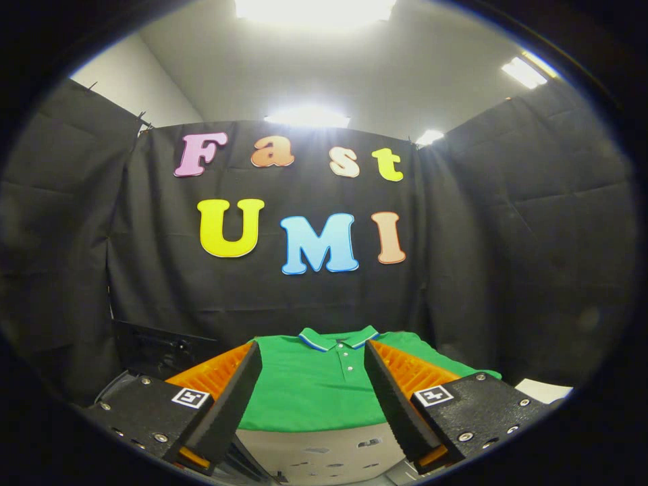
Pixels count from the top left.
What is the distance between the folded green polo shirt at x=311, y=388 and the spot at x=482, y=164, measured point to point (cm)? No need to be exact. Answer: My estimate is 110cm.
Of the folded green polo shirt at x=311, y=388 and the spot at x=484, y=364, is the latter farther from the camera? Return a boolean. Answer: true
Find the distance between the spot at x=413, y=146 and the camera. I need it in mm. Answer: Looks like 1255mm.
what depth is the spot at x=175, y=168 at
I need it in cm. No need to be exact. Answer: That's 89cm.
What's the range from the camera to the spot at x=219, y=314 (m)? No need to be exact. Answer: Somewhere near 0.85m.
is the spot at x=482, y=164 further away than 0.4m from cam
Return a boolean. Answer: true
